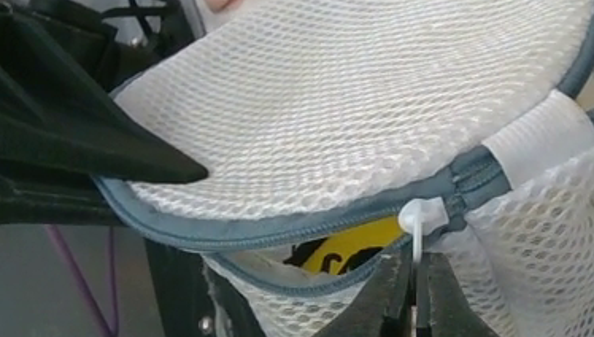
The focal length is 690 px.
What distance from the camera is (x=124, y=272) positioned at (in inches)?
22.82

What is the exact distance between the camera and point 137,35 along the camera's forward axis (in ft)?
2.12

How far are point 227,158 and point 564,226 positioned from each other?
0.297 ft

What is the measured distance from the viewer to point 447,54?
0.18 metres

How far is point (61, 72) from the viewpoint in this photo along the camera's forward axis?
0.705 feet

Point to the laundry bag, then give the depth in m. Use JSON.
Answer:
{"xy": [372, 110], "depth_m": 0.180}

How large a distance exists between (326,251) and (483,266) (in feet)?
0.15

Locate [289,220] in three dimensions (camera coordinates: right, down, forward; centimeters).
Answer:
(-0.1, 1.2, 16.3)

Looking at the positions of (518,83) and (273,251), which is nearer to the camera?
(518,83)

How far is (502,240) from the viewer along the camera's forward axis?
15.1 centimetres

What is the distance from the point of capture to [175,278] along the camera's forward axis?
1.696ft

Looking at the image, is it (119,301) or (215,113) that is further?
(119,301)

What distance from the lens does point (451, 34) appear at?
192 millimetres

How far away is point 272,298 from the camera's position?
0.18 metres

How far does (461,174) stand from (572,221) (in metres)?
0.03

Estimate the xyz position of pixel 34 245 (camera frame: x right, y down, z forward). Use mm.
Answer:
(-251, 76, 744)

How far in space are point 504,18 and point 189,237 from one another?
4.04 inches

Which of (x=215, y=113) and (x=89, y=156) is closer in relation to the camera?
(x=89, y=156)
